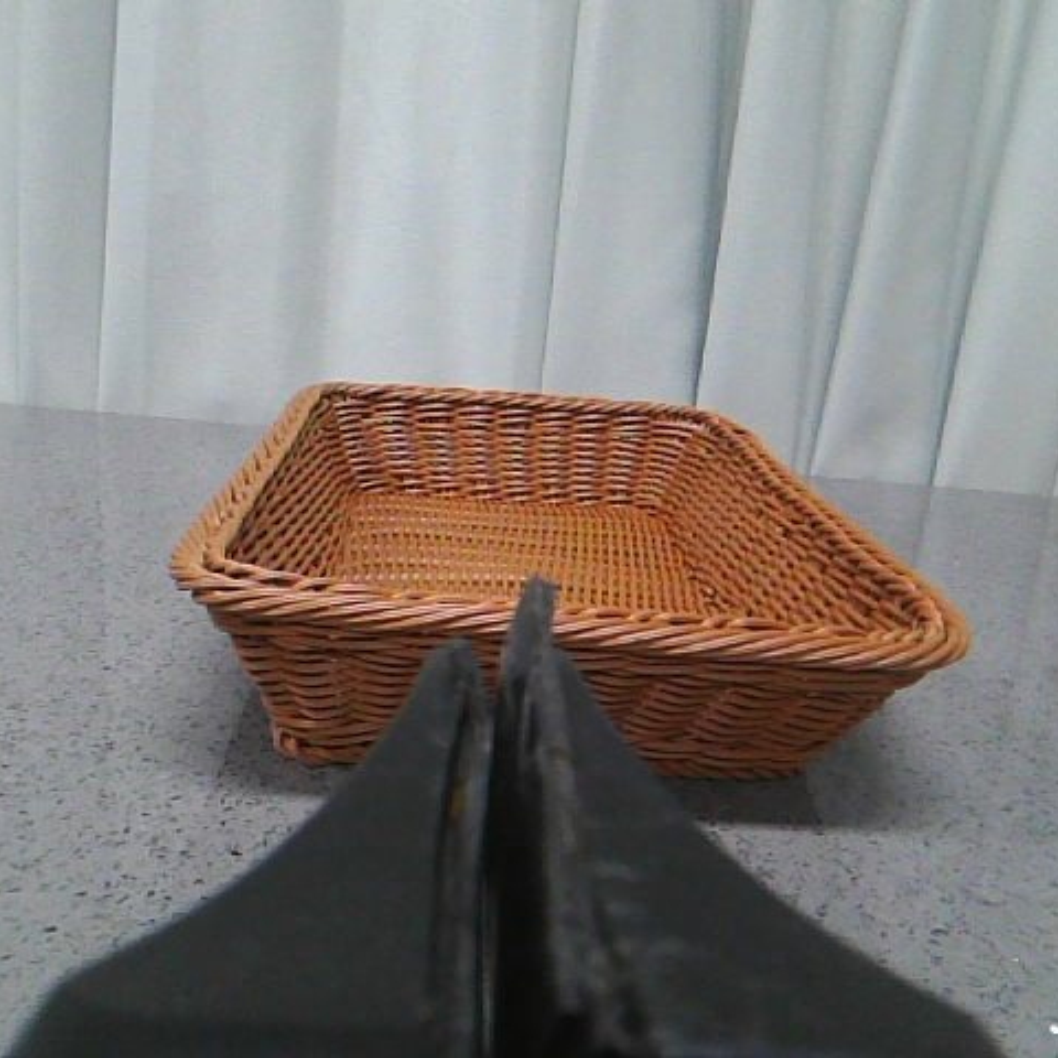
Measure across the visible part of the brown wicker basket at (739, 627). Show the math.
Real span ≈ 24.0 cm
Edges: (172, 567), (939, 594)
Span in pixels = √((939 - 172)² + (594 - 567)²) = 767 px
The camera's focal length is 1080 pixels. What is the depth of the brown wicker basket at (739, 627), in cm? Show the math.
Distance = focal length · real span / span in pixels = 1080 · 24.0 / 767 = 33.8 cm
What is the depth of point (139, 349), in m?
0.778
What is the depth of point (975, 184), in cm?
78.2
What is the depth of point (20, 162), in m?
0.737
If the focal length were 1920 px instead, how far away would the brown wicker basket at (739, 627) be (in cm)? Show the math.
Distance = focal length · real span / span in pixels = 1920 · 24.0 / 767 = 60.1 cm
